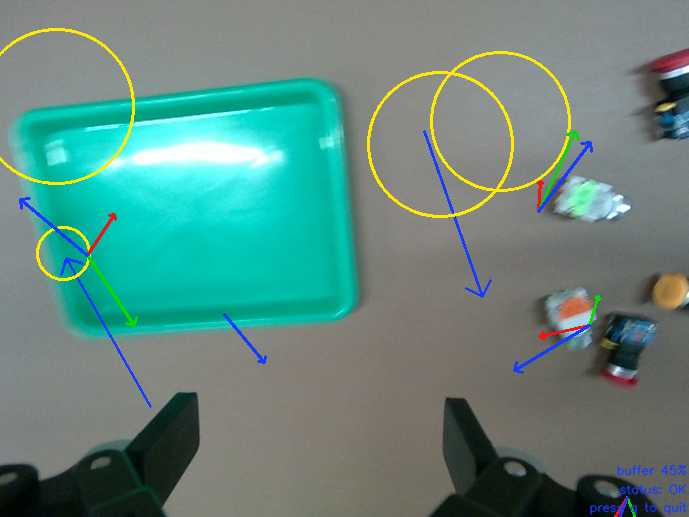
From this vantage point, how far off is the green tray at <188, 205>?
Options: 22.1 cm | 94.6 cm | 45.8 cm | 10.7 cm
45.8 cm
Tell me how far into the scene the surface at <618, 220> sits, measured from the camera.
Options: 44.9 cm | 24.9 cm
44.9 cm
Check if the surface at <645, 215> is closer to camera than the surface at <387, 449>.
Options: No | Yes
Yes
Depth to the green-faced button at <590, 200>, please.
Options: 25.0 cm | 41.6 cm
41.6 cm
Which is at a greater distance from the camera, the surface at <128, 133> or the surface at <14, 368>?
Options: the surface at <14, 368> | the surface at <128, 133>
the surface at <14, 368>
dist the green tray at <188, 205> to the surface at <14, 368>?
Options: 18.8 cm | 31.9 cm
31.9 cm
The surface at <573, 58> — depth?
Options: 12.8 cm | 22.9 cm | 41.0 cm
41.0 cm
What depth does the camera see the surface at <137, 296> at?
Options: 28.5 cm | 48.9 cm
48.9 cm
